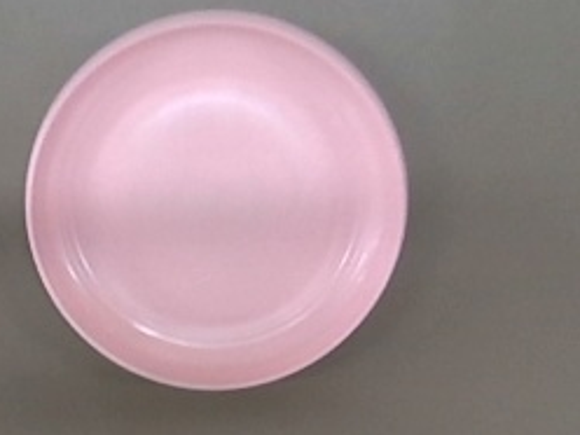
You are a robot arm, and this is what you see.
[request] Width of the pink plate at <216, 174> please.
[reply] Maybe 19.9 cm.
